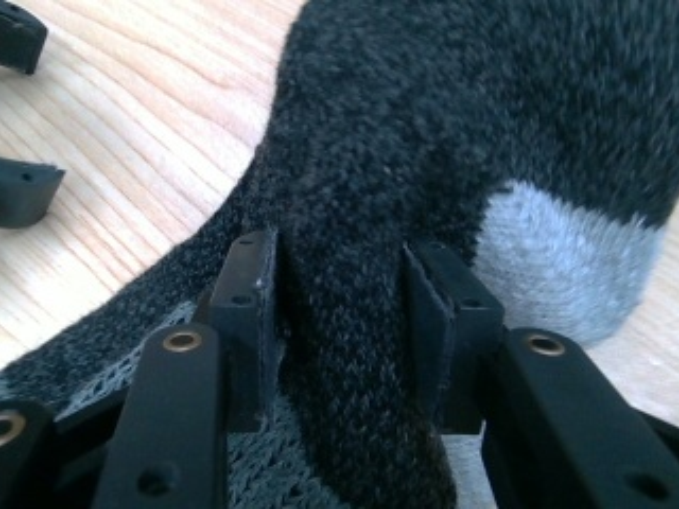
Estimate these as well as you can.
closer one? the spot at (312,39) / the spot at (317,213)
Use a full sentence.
Between the spot at (317,213) and the spot at (312,39), the nearer to the camera turns out to be the spot at (317,213).
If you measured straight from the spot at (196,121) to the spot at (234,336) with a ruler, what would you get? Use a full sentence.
A straight line from the spot at (196,121) to the spot at (234,336) would be 11.8 cm long.
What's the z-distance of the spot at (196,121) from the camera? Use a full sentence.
The camera is separated from the spot at (196,121) by 16.7 cm.
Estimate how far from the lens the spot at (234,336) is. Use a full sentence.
The spot at (234,336) has a depth from the camera of 7.4 cm.
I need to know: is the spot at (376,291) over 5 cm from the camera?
yep
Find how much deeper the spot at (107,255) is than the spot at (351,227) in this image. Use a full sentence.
The spot at (107,255) sits deeper in the scene than the spot at (351,227), by 4.2 cm.
